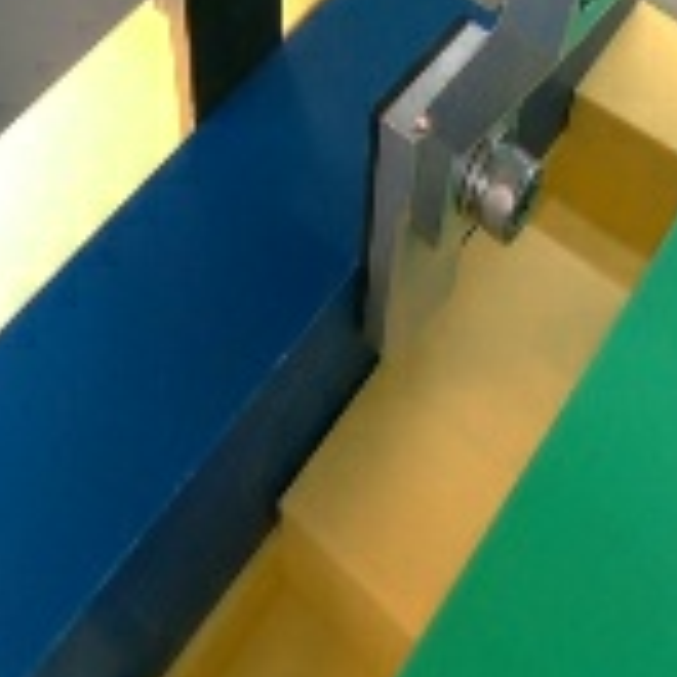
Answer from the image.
The front-to-back separation from the surface at (623, 397) back to the surface at (274, 223) is 3 centimeters.
From the viewpoint of this photo, the surface at (541, 459) is 11 centimeters away.
The surface at (79, 551) has a depth from the camera of 12 centimeters.
distance from the surface at (541, 459) to the surface at (464, 43) is roughly 5 centimeters
The surface at (464, 43) sits 13 centimeters from the camera.
The depth at the surface at (628, 2) is 20 centimeters.
The range from the camera to the surface at (397, 407) is 15 centimeters.
